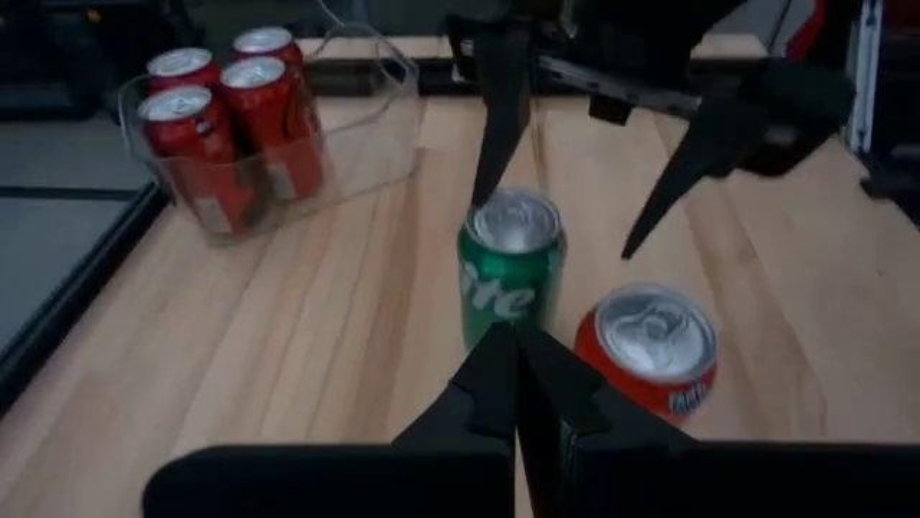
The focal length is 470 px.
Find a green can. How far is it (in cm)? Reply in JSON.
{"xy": [512, 236], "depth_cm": 25.7}
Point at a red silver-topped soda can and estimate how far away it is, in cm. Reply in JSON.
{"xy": [266, 41], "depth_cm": 44.0}
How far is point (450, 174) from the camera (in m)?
0.50
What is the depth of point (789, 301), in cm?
37.1
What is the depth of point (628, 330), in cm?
20.6
